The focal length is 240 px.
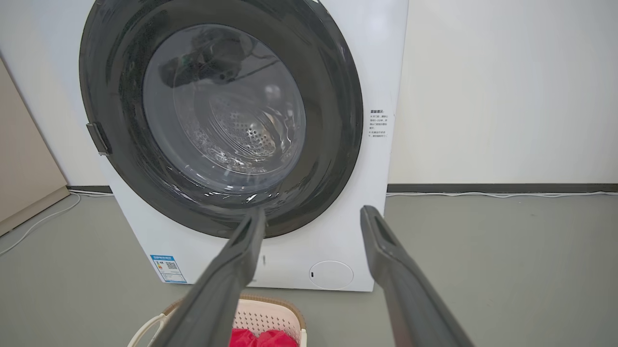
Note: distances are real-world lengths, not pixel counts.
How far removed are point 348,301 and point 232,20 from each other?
2.085 ft

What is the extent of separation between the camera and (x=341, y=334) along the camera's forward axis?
53.0cm

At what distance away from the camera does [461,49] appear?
0.70 metres

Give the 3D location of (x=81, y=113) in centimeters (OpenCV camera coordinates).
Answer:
(-42.1, -11.1, 42.9)

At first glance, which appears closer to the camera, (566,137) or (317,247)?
(317,247)

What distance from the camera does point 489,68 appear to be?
0.71 meters

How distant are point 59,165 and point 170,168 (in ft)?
3.98

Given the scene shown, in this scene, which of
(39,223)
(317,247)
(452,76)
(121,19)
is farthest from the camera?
(39,223)

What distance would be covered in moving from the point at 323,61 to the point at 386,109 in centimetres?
12.2

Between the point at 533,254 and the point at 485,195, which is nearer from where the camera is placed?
the point at 533,254

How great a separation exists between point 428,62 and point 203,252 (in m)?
0.84

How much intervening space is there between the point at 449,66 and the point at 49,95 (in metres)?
1.57

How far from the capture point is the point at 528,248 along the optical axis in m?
0.67

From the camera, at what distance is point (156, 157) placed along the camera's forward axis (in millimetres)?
465

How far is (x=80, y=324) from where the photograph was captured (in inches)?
23.75

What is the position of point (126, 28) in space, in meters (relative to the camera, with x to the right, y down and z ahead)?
(-0.267, -0.215, 0.340)

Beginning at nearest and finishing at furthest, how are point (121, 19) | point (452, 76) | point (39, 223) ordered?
point (121, 19) → point (452, 76) → point (39, 223)

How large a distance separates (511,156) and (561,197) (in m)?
0.25

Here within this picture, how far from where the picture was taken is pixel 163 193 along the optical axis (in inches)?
19.18

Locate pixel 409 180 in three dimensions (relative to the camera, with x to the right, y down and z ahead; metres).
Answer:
(0.408, 0.028, 0.948)

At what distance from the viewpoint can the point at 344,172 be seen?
0.41 m

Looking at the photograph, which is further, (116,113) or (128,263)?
(128,263)

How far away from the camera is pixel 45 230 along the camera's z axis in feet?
3.21
